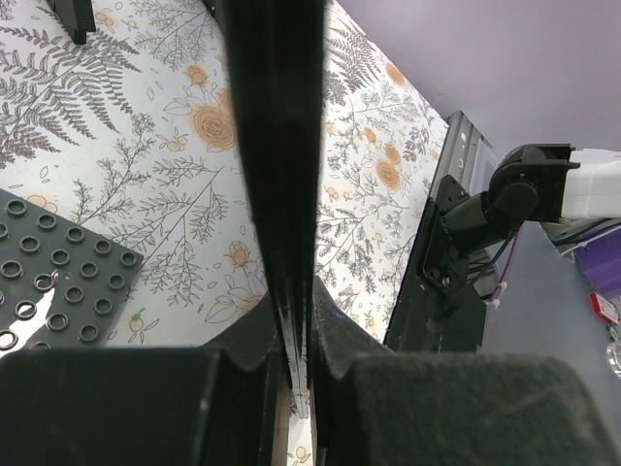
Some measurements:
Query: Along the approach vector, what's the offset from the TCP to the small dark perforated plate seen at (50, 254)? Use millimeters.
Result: About 43 millimeters, forward only.
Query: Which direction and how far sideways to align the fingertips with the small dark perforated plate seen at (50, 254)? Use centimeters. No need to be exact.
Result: Best guess: 14 centimeters left.
